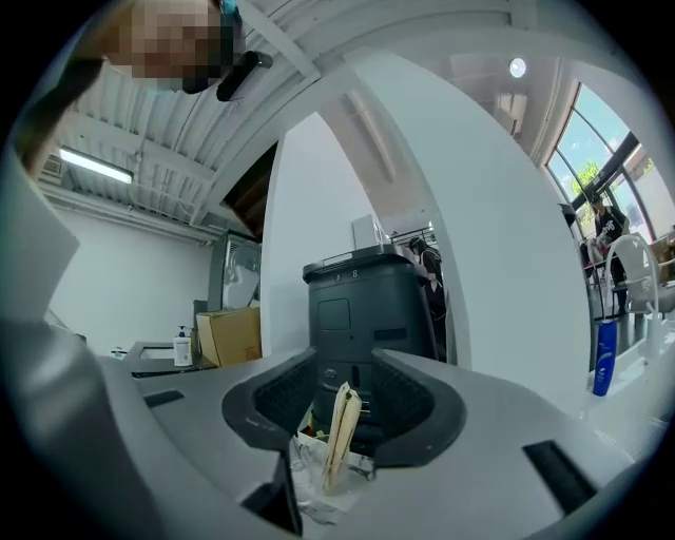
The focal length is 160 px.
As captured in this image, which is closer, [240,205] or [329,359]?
[329,359]

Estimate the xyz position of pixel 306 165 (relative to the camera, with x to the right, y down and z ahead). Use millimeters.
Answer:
(-323, -1020, 1338)

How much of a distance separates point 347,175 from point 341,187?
21.93 inches

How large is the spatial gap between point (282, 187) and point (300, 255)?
50.8cm

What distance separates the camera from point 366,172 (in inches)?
195.67

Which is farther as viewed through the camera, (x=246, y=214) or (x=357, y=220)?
(x=246, y=214)

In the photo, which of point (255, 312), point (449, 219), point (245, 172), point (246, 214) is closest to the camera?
point (449, 219)

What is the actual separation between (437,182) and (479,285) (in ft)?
0.581

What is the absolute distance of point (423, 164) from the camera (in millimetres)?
241

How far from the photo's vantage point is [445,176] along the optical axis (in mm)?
216

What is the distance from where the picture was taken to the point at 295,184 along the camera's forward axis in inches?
45.02

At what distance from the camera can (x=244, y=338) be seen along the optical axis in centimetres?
73.2

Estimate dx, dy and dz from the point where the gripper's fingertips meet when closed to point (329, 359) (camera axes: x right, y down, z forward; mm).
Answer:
(-37, 314, 512)

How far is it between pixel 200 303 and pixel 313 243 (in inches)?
105.22

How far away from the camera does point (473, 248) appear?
0.184m

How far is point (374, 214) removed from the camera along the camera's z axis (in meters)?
3.334

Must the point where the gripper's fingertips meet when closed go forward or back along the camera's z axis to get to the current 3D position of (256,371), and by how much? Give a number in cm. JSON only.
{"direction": "back", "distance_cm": 4.0}

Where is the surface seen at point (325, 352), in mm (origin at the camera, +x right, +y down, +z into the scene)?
(-63, 347, 637)

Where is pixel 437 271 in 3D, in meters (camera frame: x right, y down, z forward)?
(1.090, -0.001, 1.632)

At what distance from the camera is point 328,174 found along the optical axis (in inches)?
68.12

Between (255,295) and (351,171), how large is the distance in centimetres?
258.0

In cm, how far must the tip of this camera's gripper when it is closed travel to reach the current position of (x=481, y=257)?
22.5

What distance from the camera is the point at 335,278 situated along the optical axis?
679mm

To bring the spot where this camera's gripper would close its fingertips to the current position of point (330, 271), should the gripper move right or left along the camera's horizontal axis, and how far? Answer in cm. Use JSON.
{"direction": "left", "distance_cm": 3.4}

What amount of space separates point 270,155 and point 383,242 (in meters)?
1.752

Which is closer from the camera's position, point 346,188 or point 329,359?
point 329,359

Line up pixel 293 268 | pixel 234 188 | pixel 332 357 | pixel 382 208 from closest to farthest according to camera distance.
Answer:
pixel 332 357
pixel 293 268
pixel 234 188
pixel 382 208
